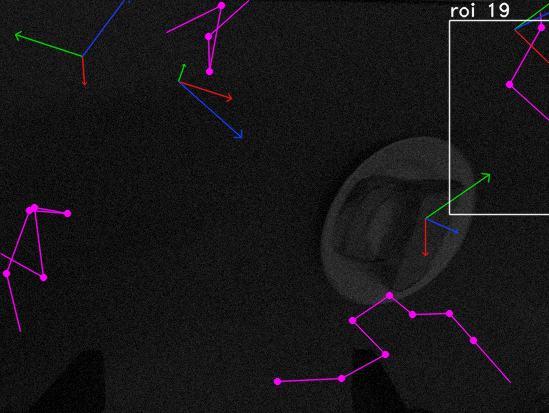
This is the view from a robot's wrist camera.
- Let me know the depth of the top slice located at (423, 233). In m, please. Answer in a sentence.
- The top slice located at (423, 233) is at a depth of 0.489 meters.
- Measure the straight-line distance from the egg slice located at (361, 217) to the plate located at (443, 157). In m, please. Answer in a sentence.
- As the crow flies, the egg slice located at (361, 217) to the plate located at (443, 157) is 0.131 meters.
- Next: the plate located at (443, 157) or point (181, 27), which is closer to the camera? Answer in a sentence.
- Comparing the plate located at (443, 157) with point (181, 27), the nearer to the camera is point (181, 27).
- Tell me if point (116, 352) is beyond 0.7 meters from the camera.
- Nope
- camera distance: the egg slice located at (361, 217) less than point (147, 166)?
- Nope
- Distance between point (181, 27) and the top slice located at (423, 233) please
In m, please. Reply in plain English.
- Straight-line distance, point (181, 27) to the top slice located at (423, 233): 0.339 meters.
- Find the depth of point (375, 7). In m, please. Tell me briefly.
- The depth of point (375, 7) is 0.435 meters.
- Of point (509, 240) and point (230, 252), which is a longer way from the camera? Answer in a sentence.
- Comparing how far point (509, 240) and point (230, 252) are from the camera, the farther is point (509, 240).
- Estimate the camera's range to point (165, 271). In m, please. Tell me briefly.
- The range from the camera to point (165, 271) is 0.450 meters.
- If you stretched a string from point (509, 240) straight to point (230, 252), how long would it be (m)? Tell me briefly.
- Point (509, 240) and point (230, 252) are 0.463 meters apart.
